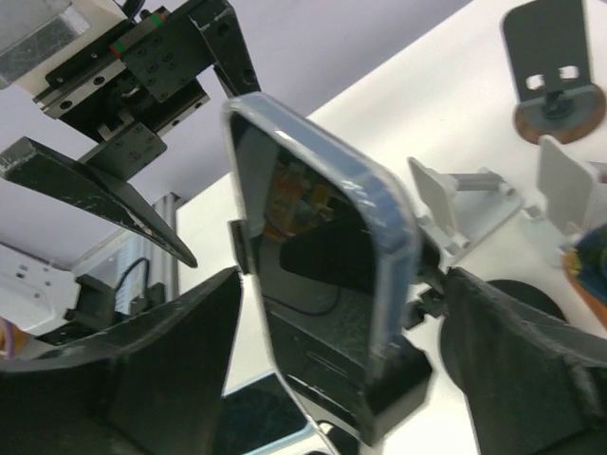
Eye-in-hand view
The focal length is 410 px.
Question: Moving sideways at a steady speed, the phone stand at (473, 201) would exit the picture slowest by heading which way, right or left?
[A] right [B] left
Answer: B

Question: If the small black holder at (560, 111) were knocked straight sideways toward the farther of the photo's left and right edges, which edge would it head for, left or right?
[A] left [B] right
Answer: A

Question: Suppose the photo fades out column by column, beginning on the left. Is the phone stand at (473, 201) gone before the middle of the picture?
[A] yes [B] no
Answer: B

